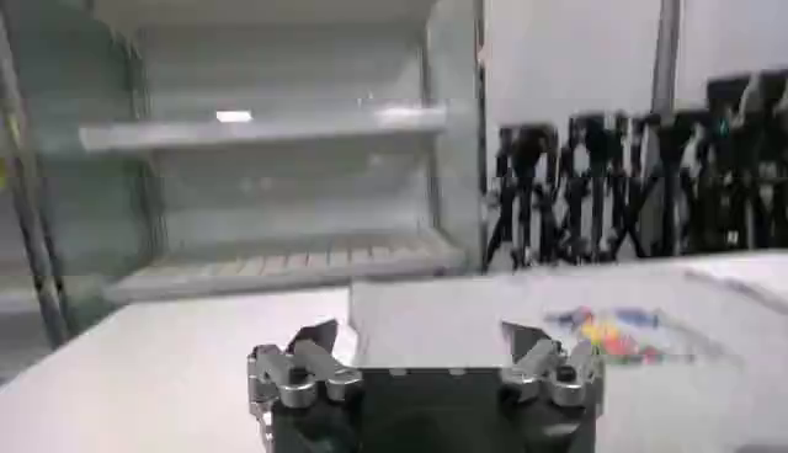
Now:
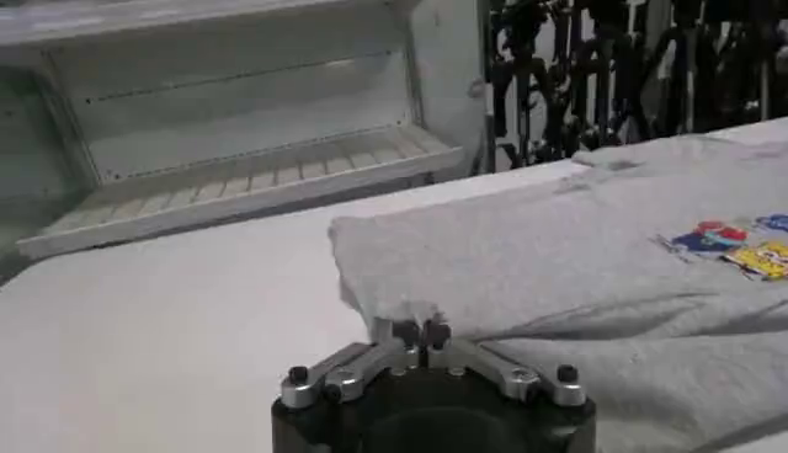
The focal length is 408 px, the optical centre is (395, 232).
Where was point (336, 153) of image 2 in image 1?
[362, 244]
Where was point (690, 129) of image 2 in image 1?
[677, 251]
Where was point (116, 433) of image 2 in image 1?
[183, 409]
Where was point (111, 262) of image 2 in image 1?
[181, 311]
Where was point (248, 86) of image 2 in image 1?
[298, 184]
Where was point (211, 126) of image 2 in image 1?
[264, 212]
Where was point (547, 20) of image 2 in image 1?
[544, 152]
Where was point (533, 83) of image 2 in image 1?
[534, 201]
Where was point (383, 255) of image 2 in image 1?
[370, 326]
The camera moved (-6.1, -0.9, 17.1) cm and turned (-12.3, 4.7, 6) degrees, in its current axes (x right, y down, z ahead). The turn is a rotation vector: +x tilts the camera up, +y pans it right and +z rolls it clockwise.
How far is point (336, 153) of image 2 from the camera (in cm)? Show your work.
Same point in image 1: (362, 244)
Lens distortion: small
Without the rotation = (362, 244) rotated by (12.3, -4.7, -6) degrees = (324, 161)
Shift in x = 324 − 336 = -12 px
Pixels from centre = 324 − 395 = -71 px
Depth = (focal length × move right − pixels from centre × move ahead) ÷ shift = (408 × (-6.1) − (-71) × 17.1) ÷ (-12) = (-2488.8 − (-1214.1)) ÷ (-12) = -1274.7 ÷ (-12) = 106.2 cm
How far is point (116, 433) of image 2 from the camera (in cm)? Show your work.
Same point in image 1: (183, 409)
Lens distortion: small
Without the rotation = (183, 409) rotated by (12.3, -4.7, -6) degrees = (171, 340)
Shift in y = 340 − 433 = -93 px
Pixels from centre = 340 − 232 = 108 px
Depth = (focal length × move down − pixels from centre × move ahead) ÷ shift = (408 × (-0.9) − 108 × 17.1) ÷ (-93) = (-367.2 − 1846.8) ÷ (-93) = -2214 ÷ (-93) = 23.8 cm
